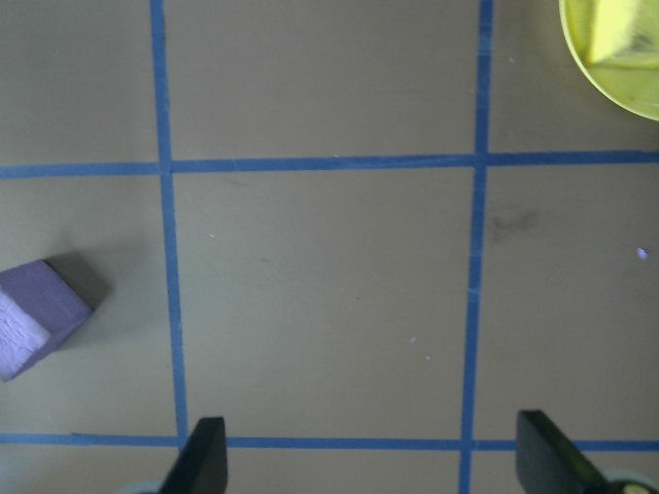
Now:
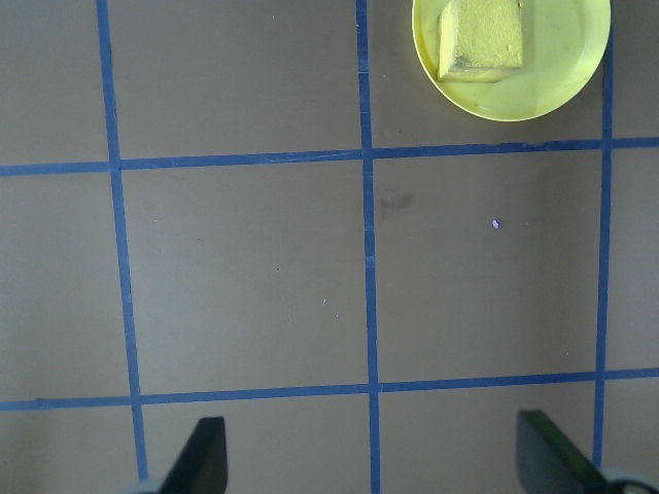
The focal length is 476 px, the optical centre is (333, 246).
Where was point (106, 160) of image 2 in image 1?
[155, 160]
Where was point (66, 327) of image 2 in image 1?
[105, 355]
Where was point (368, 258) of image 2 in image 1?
[471, 291]
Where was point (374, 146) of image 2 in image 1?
[490, 150]
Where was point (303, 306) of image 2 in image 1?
[387, 345]
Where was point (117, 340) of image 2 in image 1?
[164, 373]
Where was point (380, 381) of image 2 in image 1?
[475, 437]
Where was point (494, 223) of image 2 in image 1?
[641, 254]
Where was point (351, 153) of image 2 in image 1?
[460, 159]
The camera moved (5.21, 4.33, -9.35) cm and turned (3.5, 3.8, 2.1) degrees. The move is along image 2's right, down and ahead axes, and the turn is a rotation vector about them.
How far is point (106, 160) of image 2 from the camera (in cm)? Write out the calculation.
Same point in image 1: (155, 160)
Lens distortion: small
With the camera's turn undone = (155, 160) rotated by (-3.5, -3.8, -2.1) degrees = (117, 195)
Disparity in y = 195 - 160 = 35 px
Pixels from centre = 195 - 246 = -51 px
Depth = (focal length × move down - pixels from centre × move ahead) / disparity = (476 × 4.33 - (-51) × (-9.35)) / 35 = (2061.08 - 476.85) / 35 = 1584.23 / 35 = 45.3 cm
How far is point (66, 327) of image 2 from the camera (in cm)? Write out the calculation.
Same point in image 1: (105, 355)
Lens distortion: small
With the camera's turn undone = (105, 355) rotated by (-3.5, -3.8, -2.1) degrees = (66, 400)
Disparity in y = 400 - 327 = 73 px
Pixels from centre = 400 - 246 = 154 px
Depth = (focal length × move down - pixels from centre × move ahead) / disparity = (476 × 4.33 - 154 × (-9.35)) / 73 = (2061.08 - (-1439.9)) / 73 = 3500.98 / 73 = 48.0 cm
